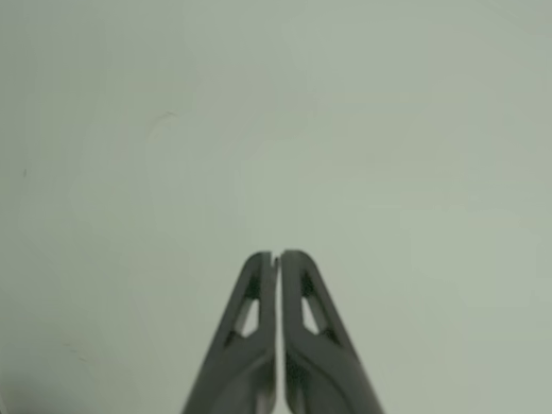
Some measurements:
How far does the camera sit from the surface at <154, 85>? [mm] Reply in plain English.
I'd say 588 mm.

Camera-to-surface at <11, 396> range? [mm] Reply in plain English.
818 mm, roughly.

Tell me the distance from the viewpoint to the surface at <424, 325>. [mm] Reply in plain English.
About 744 mm from the camera.

